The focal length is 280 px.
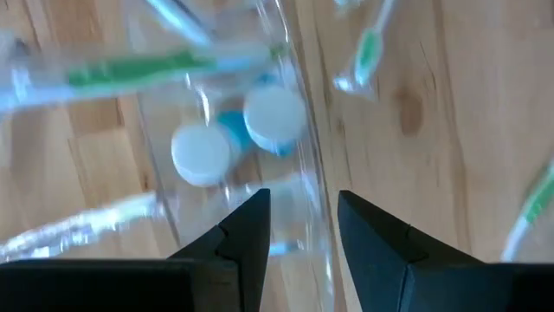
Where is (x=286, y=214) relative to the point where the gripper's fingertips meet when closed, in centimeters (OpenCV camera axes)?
(-0.4, 2.1, 9.3)

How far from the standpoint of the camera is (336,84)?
0.188 metres

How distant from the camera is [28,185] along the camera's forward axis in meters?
0.201

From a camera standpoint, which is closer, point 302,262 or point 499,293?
point 499,293

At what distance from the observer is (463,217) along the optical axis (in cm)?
20.0

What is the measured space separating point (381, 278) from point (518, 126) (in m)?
0.189

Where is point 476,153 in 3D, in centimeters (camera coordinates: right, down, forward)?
(13.7, -0.3, 19.3)

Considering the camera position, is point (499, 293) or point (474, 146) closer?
point (499, 293)

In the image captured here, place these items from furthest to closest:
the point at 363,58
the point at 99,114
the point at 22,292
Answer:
the point at 99,114
the point at 363,58
the point at 22,292

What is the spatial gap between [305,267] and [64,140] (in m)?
0.196

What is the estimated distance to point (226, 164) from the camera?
100 mm

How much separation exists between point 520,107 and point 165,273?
0.787 feet

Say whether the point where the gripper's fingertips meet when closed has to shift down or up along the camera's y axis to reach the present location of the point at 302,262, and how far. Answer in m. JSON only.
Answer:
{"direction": "down", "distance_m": 0.058}

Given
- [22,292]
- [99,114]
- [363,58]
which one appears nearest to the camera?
[22,292]

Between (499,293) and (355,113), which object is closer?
(499,293)

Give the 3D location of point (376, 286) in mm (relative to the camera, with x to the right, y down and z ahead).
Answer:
(26, 34, 75)

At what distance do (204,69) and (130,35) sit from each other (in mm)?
54

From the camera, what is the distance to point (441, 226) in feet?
0.660

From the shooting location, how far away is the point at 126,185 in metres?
0.201

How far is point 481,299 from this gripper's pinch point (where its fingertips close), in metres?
0.071

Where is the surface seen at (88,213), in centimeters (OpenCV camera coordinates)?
(-13.7, 4.0, 20.1)

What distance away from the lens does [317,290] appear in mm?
211

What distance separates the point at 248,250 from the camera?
6.5 cm

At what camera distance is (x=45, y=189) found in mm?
202

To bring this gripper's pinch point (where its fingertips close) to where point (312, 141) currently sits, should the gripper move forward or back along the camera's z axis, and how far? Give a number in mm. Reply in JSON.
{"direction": "forward", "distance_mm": 85}

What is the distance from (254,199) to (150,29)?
0.508 ft

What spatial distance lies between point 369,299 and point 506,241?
0.186 m
